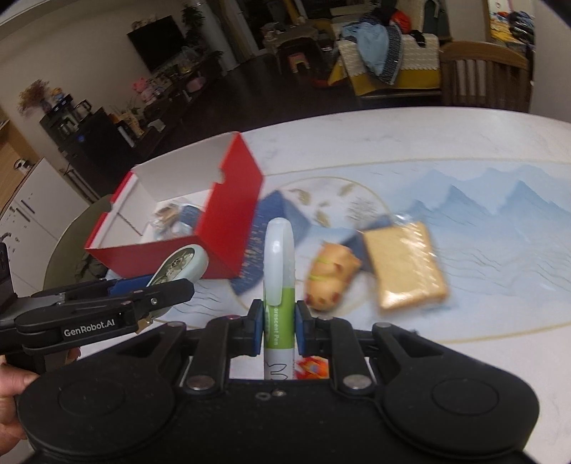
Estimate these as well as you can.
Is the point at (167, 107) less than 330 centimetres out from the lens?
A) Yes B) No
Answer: A
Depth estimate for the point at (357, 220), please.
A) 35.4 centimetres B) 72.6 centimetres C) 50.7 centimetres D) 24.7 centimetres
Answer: A
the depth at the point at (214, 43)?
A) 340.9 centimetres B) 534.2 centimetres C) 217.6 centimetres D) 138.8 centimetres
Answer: A
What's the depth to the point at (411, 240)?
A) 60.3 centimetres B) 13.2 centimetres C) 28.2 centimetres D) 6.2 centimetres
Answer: C
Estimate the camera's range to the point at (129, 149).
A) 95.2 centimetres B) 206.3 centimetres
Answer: B
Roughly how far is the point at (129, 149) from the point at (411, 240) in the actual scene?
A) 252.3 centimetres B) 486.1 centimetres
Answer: A
